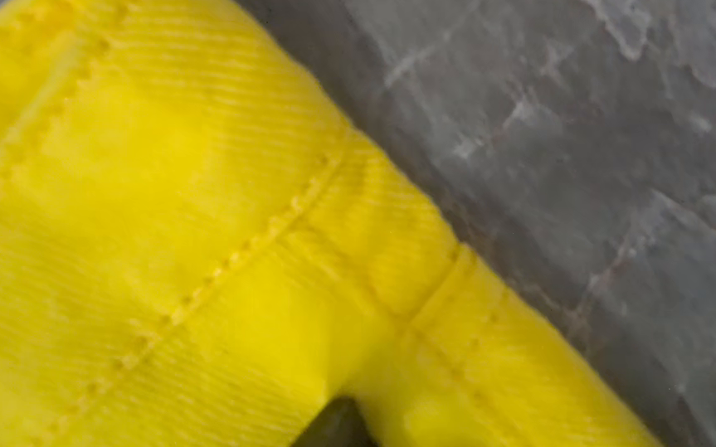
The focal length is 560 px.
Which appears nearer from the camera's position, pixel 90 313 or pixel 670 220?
pixel 670 220

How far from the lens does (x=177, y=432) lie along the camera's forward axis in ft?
0.346

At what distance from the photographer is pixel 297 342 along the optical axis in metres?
0.095

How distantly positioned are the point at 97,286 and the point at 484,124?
0.200ft

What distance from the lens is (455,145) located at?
0.086m

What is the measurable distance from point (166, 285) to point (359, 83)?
0.130 feet

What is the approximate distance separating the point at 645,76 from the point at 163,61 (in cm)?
6.7

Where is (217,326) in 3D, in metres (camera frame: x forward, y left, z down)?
(0.097, 0.019, 0.013)

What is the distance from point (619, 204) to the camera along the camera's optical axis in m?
0.082

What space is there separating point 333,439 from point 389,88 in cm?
5.0

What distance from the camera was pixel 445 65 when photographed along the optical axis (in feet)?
0.267

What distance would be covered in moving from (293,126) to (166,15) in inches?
0.81

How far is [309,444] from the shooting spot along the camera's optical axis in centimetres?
9.3

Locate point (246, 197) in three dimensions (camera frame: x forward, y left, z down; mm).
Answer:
(88, 14, -4)

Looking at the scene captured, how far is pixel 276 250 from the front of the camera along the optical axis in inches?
3.53

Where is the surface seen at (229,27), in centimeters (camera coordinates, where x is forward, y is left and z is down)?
(8.0, 1.6, -2.5)

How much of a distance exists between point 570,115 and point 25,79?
7.6 cm

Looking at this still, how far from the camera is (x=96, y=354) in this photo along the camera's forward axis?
0.340ft

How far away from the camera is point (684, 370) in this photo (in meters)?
0.090
